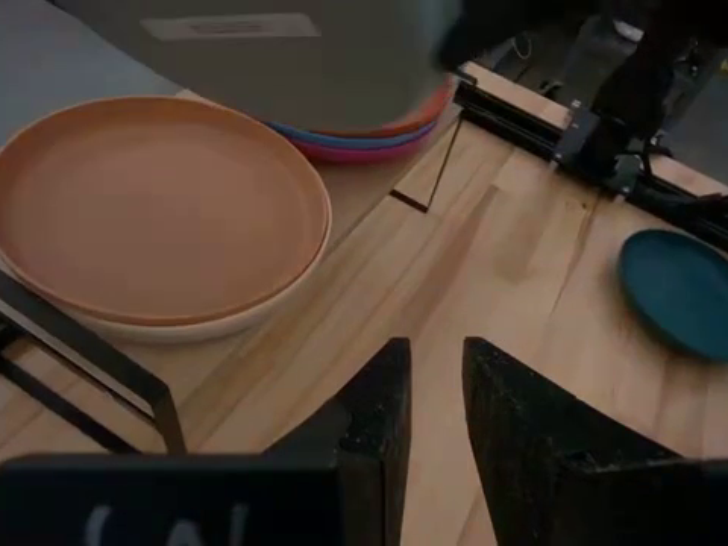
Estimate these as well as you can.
(1) Please verify whether the lens is less than 63 cm from the tan-peach plate near (150, 205). Reply YES or NO.
Solution: YES
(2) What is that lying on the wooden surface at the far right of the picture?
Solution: It is a dark teal plate.
(3) What distance is point (298, 311) from the camera at? A rough figure will do. Reply in plain English.
Solution: Measured from the camera, point (298, 311) is 48 cm away.
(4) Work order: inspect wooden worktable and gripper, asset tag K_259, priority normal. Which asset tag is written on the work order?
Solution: The asset tag on the work order is K_259.
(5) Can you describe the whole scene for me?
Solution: A robot gripper with two black fingers reaches over a light wooden tabletop. Plates in several colours sit around it, some of them stacked, and a blurry grey object blocks part of the view at the top. Dark mechanical equipment runs along the far edge of the table.
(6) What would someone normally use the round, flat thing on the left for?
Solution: Serving or holding food
